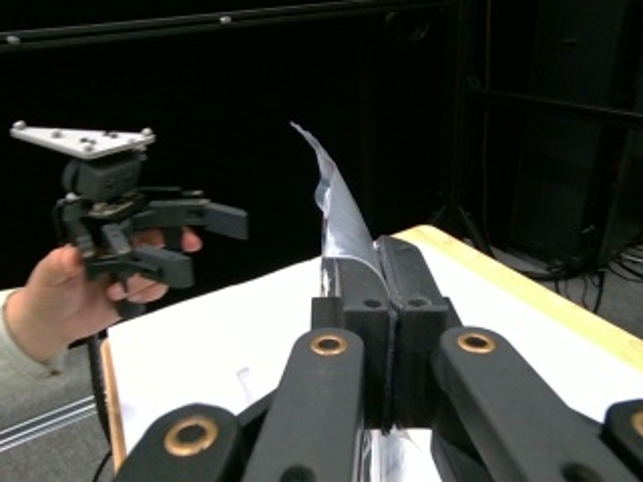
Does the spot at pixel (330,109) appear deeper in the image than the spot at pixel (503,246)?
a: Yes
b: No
b
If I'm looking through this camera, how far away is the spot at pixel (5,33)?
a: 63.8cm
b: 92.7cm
b
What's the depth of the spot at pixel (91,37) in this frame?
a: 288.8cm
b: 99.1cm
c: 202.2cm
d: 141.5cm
b
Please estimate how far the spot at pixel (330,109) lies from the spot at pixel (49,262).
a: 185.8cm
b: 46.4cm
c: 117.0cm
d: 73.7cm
c
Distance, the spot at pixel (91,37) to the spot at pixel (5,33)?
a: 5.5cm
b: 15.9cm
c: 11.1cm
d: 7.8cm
b
